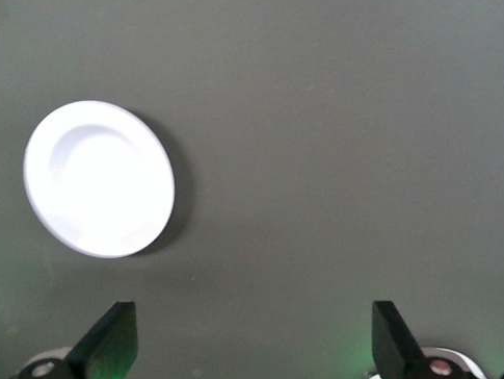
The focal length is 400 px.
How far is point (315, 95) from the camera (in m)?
0.511
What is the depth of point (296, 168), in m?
0.537
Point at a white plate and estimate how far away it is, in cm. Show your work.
Position in the image: (98, 176)
Edge pixels: (41, 121), (156, 236)
Size in pixels = √((156 − 41)² + (236 − 121)²) = 163 px
Physical size ≈ 22.0 cm
Depth = focal length × physical size / size in pixels = 400 × 22.0 / 163 = 54.0 cm
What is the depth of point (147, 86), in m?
0.543
